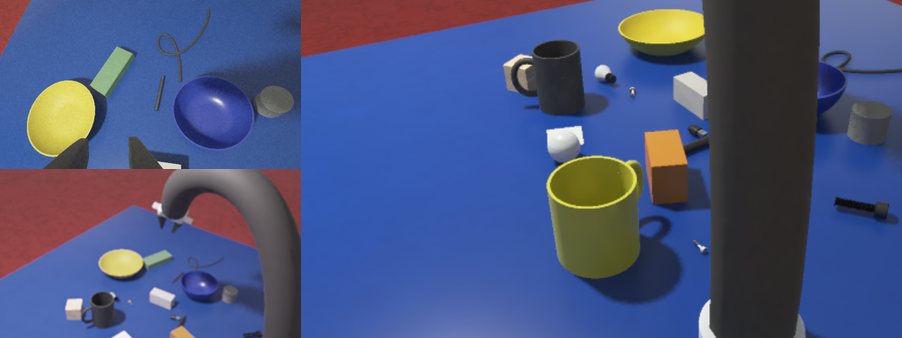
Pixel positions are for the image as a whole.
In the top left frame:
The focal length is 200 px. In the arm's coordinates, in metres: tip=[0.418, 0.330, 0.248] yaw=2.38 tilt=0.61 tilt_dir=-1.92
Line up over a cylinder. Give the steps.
Cylinder: pixel (273, 101)
Going straight down, the gripper lands at: (157, 158)
Gap right in the image ≈ 0.209 m
Gap up in the image ≈ 0.078 m
Image right, in the arm's axes = (cos(yaw), sin(yaw)) = (cos(2.38), sin(2.38)) = (-0.724, 0.690)
Image up, in the arm's axes = (-sin(yaw), cos(yaw)) = (-0.690, -0.724)
Move = gap right × image right + gap up × image up = 0.209 × (-0.724, 0.690) + 0.078 × (-0.690, -0.724) = (-0.205, 0.088) m
Target = tip + move = (0.418, 0.330) + (-0.205, 0.088) = (0.213, 0.418) m
Length of the move = √((-0.205)² + 0.088²) = 0.223 m
Lined up before moving (within 0.02 m)? 0.223 ≥ 0.02, so no
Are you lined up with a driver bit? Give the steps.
Driver bit: pixel (159, 93)
Going straight down, the gripper lands at: (157, 158)
Gap right in the image ≈ 0.019 m
Gap up in the image ≈ 0.126 m
Image right, in the arm's axes = (cos(yaw), sin(yaw)) = (cos(2.38), sin(2.38)) = (-0.724, 0.690)
Image up, in the arm's axes = (-sin(yaw), cos(yaw)) = (-0.690, -0.724)
Move = gap right × image right + gap up × image up = 0.019 × (-0.724, 0.690) + 0.126 × (-0.690, -0.724) = (-0.101, -0.078) m
Target = tip + move = (0.418, 0.330) + (-0.101, -0.078) = (0.317, 0.252) m
Length of the move = √((-0.101)² + (-0.078)²) = 0.128 m
Lined up (within 0.02 m)? 0.128 ≥ 0.02, so no
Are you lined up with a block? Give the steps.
Block: pixel (112, 72)
Going straight down, the gripper lands at: (157, 158)
Gap right in the image ≈ -0.080 m
Gap up in the image ≈ 0.185 m
Image right, in the arm's axes = (cos(yaw), sin(yaw)) = (cos(2.38), sin(2.38)) = (-0.724, 0.690)
Image up, in the arm's axes = (-sin(yaw), cos(yaw)) = (-0.690, -0.724)
Move = gap right × image right + gap up × image up = -0.080 × (-0.724, 0.690) + 0.185 × (-0.690, -0.724) = (-0.070, -0.189) m
Target = tip + move = (0.418, 0.330) + (-0.070, -0.189) = (0.348, 0.141) m
Length of the move = √((-0.070)² + (-0.189)²) = 0.202 m
Lined up (within 0.02 m)? 0.202 ≥ 0.02, so no
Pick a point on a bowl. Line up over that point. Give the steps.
Bowl: pixel (213, 113)
Going straight down, the gripper lands at: (157, 158)
Gap right in the image ≈ 0.116 m
Gap up in the image ≈ 0.075 m
Image right, in the arm's axes = (cos(yaw), sin(yaw)) = (cos(2.38), sin(2.38)) = (-0.724, 0.690)
Image up, in the arm's axes = (-sin(yaw), cos(yaw)) = (-0.690, -0.724)
Move = gap right × image right + gap up × image up = 0.116 × (-0.724, 0.690) + 0.075 × (-0.690, -0.724) = (-0.136, 0.026) m
Target = tip + move = (0.418, 0.330) + (-0.136, 0.026) = (0.282, 0.356) m
Length of the move = √((-0.136)² + 0.026²) = 0.138 m
Lined up before moving (within 0.02 m)? 0.138 ≥ 0.02, so no
